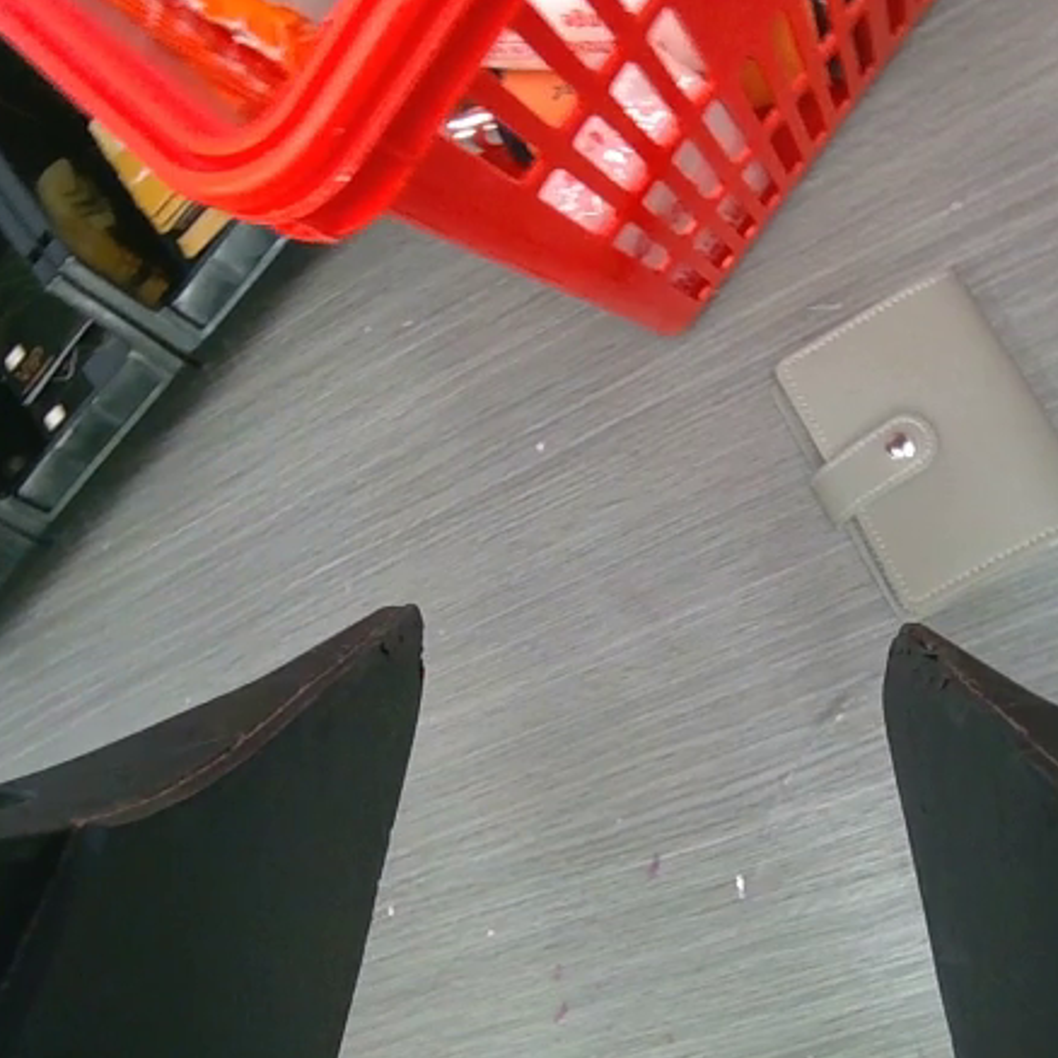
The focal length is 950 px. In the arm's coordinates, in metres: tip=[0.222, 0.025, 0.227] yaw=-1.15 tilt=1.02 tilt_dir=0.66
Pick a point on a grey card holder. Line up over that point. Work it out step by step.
Grey card holder: at (948, 474)
Where the gripper would land: (865, 632)
Gap right in the image ≈ 0.033 m
Gap up in the image ≈ 0.053 m
Image right, in the arm's axes = (cos(yaw), sin(yaw)) = (cos(-1.15), sin(-1.15)) = (0.408, -0.913)
Image up, in the arm's axes = (-sin(yaw), cos(yaw)) = (0.913, 0.408)
Move = gap right × image right + gap up × image up = 0.033 × (0.408, -0.913) + 0.053 × (0.913, 0.408) = (0.062, -0.009) m
Goal = tip + move = (0.222, 0.025) + (0.062, -0.009) = (0.284, 0.016) m
Distance to move = √(0.062² + (-0.009)²) = 0.063 m
Lined up before the move (within 0.02 m)? 0.063 ≥ 0.02, so no
